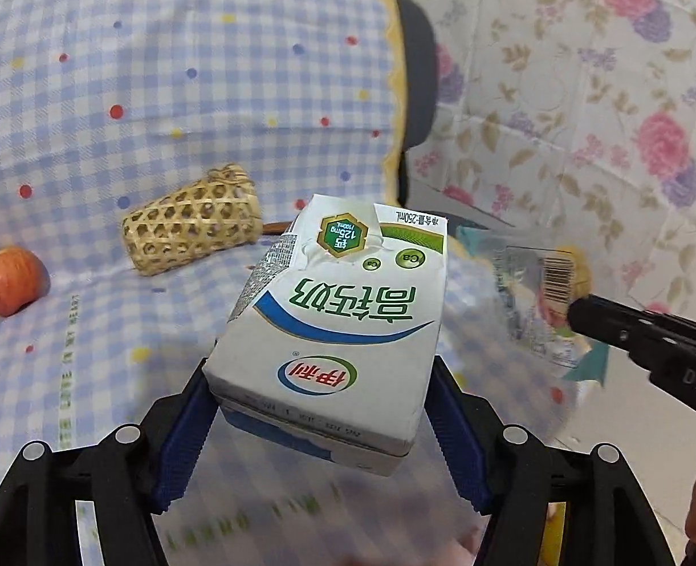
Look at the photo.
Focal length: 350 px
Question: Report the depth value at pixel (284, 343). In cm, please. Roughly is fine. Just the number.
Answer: 10

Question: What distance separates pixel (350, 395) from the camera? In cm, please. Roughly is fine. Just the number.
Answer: 9

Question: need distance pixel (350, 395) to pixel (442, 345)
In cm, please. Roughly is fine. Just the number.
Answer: 20

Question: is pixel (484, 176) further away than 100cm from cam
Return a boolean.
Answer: false

